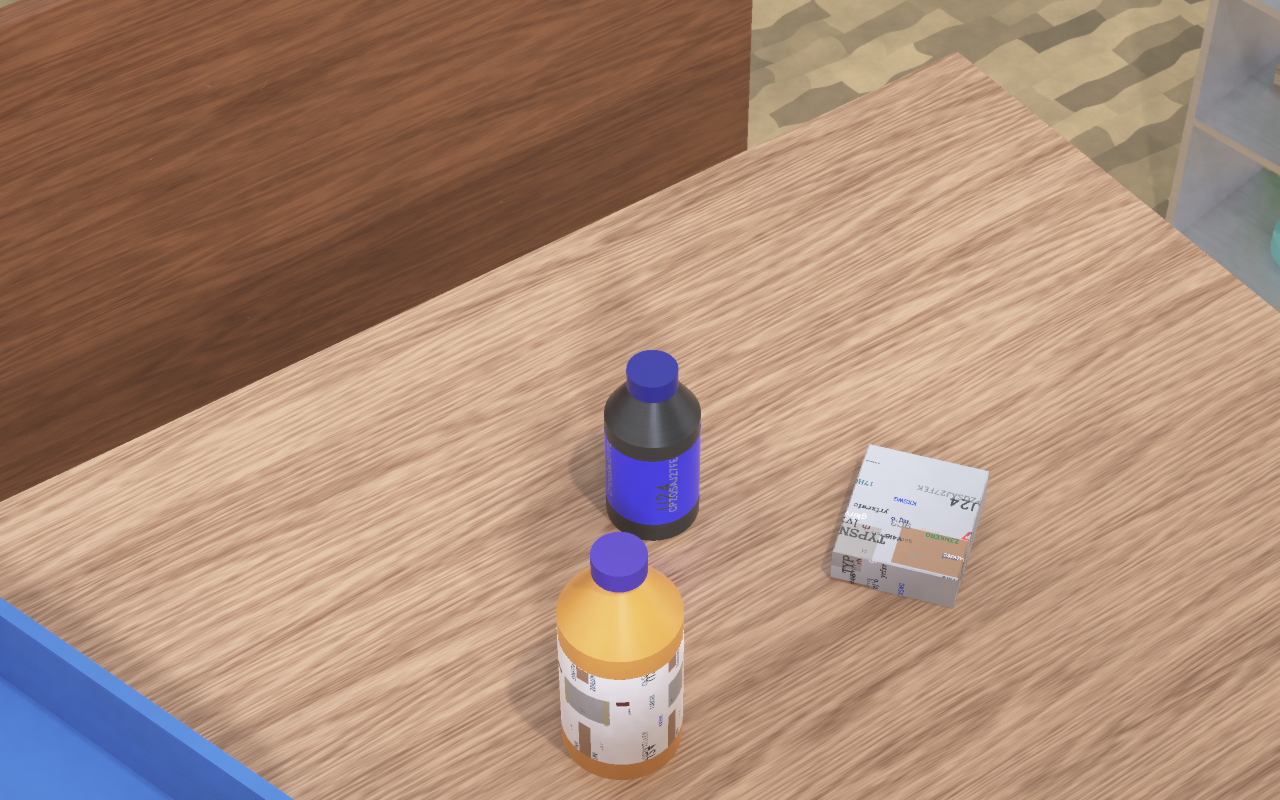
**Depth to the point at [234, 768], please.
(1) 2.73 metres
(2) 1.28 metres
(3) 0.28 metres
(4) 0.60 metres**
(2) 1.28 metres

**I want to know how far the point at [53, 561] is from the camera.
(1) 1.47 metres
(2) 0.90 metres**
(1) 1.47 metres

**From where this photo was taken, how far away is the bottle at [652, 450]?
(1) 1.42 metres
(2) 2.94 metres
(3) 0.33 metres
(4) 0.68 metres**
(1) 1.42 metres

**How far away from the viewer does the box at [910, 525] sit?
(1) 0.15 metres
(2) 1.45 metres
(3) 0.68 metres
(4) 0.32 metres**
(2) 1.45 metres

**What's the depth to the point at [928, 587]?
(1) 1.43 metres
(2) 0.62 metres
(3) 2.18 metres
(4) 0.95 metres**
(1) 1.43 metres

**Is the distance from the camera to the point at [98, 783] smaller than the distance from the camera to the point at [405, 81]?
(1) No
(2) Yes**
(2) Yes

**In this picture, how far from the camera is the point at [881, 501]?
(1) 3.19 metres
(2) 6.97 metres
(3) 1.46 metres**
(3) 1.46 metres

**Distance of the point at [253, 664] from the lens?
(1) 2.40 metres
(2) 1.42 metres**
(2) 1.42 metres

